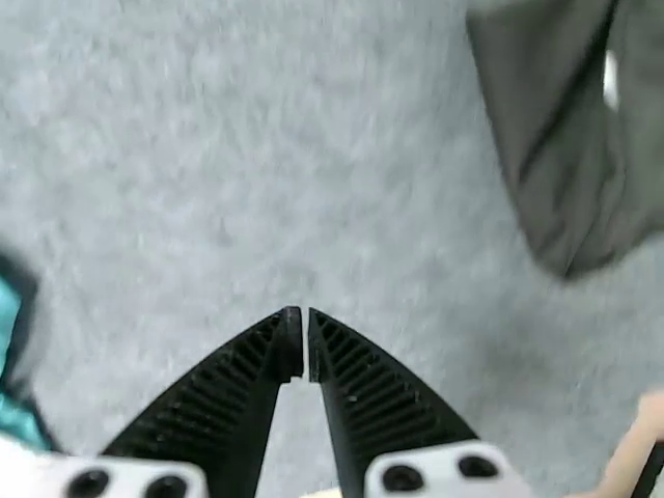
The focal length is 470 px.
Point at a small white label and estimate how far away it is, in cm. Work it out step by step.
Position in the image: (612, 98)
Endpoints: (609, 51), (611, 108)
Size in the image = √((611 - 609)² + (108 - 51)²) = 57 px
Actual size ≈ 2.7 cm
Distance = focal length · actual size / size in the image = 470 · 2.7 / 57 = 22.3 cm
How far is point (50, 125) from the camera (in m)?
0.25
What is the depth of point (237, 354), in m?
0.11
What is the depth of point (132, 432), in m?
0.09
